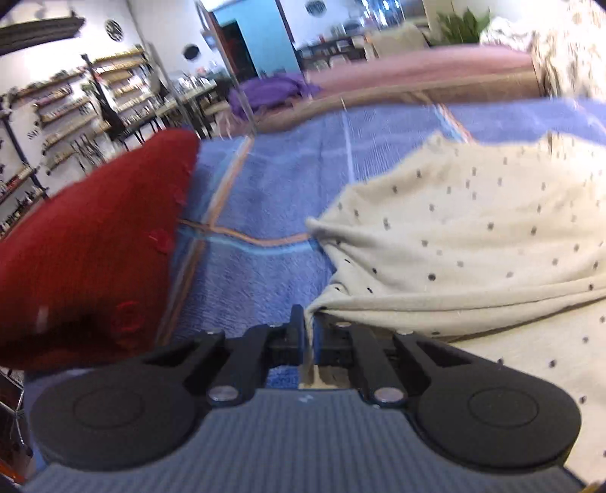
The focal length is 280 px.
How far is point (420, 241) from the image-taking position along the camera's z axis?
181mm

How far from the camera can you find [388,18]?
8.527 ft

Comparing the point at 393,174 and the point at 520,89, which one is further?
the point at 520,89

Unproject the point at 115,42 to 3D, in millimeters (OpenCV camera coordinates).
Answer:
(-3014, -3158, 2786)

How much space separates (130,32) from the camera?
3.118 metres

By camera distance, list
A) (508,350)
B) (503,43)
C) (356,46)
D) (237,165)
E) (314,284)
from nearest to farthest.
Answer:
(508,350) < (314,284) < (237,165) < (503,43) < (356,46)

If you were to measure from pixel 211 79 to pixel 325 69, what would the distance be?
11.750 feet

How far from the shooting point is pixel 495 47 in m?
0.906

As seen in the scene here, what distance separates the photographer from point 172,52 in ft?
12.214

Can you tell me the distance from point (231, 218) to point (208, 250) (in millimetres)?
47

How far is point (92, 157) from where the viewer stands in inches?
94.81

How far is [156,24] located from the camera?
3311 millimetres

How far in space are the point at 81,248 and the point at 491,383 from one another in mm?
165

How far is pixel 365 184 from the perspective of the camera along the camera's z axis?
0.790 feet

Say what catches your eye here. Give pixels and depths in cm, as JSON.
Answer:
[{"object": "shirt", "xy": [473, 242], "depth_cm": 16.9}, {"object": "red knitted garment", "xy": [94, 247], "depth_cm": 10.8}]

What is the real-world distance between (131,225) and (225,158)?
0.744ft

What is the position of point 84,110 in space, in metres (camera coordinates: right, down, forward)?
(-2.658, -1.583, 2.301)

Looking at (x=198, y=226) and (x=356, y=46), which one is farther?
(x=356, y=46)
